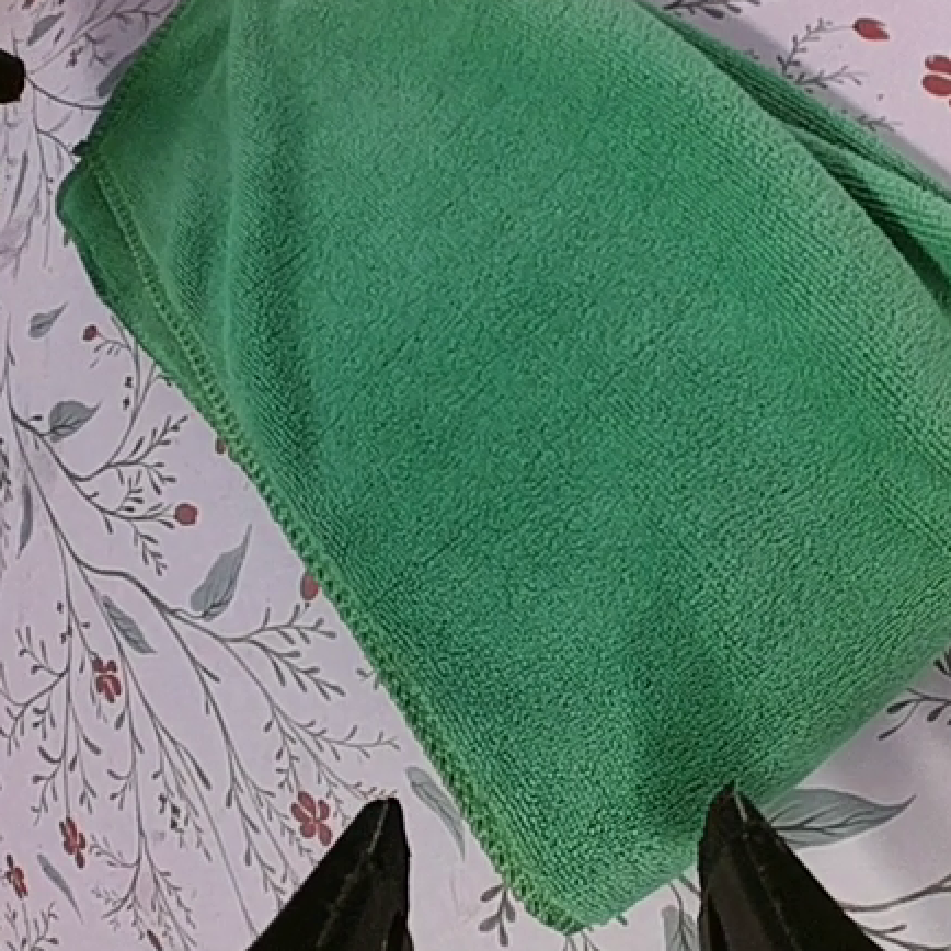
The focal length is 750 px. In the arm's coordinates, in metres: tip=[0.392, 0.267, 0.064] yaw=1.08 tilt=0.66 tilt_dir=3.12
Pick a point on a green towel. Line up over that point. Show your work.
Green towel: at (656, 419)
Where the gripper would land: (608, 773)
Gap right in the image ≈ 0.009 m
Gap up in the image ≈ 0.062 m
Image right, in the arm's axes = (cos(yaw), sin(yaw)) = (cos(1.08), sin(1.08)) = (0.471, 0.882)
Image up, in the arm's axes = (-sin(yaw), cos(yaw)) = (-0.882, 0.471)
Move = gap right · image right + gap up · image up = 0.009 · (0.471, 0.882) + 0.062 · (-0.882, 0.471) = (-0.050, 0.037) m
Goal = tip + move = (0.392, 0.267) + (-0.050, 0.037) = (0.342, 0.304) m
Distance to move = √((-0.050)² + 0.037²) = 0.062 m
Lined up to begin with (within 0.02 m)? 0.062 ≥ 0.02, so no
